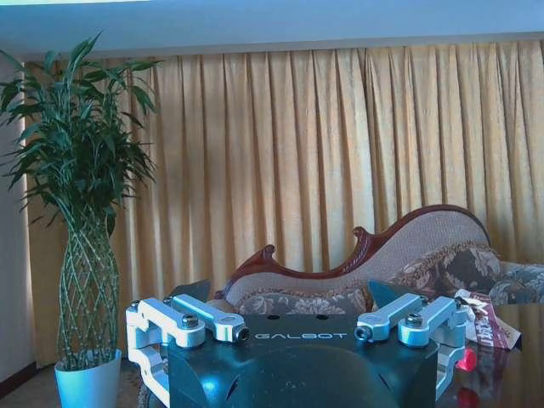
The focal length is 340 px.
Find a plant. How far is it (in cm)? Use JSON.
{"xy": [80, 159], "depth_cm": 175.3}
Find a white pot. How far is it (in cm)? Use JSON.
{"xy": [91, 387], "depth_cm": 173.2}
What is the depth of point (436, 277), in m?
1.758
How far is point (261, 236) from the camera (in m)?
2.584
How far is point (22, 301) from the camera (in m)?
2.409
